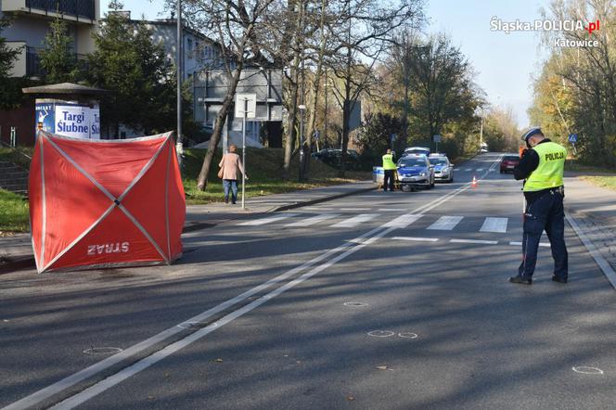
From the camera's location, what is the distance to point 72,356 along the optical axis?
5.86 m

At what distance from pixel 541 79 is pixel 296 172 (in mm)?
40048

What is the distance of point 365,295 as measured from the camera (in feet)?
28.2

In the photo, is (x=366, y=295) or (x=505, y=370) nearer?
(x=505, y=370)

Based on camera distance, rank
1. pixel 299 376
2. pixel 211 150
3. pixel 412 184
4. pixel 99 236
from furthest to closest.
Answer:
pixel 412 184 → pixel 211 150 → pixel 99 236 → pixel 299 376

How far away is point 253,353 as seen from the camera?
598 centimetres

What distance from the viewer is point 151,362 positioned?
5.70 metres

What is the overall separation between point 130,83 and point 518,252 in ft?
81.8

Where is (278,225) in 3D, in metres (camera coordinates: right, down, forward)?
(-0.67, 0.48, 17.30)

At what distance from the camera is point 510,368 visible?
5.66 meters

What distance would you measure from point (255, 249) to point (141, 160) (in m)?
2.71

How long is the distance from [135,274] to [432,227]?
8.25m

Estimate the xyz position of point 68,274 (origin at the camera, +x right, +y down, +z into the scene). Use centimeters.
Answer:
(-322, 93, 1020)

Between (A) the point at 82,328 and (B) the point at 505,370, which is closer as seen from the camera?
(B) the point at 505,370

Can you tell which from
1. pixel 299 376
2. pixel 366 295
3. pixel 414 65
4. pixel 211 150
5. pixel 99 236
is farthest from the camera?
pixel 414 65

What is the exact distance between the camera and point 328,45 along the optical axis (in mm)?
37438

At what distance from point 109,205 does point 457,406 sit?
700 centimetres

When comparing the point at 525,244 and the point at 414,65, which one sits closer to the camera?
the point at 525,244

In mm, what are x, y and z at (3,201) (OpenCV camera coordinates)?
(-7412, -79, 18453)

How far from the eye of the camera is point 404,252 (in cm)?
1239

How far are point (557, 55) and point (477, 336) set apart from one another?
6903cm

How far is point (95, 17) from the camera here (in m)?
40.9

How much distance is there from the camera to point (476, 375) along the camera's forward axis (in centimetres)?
547
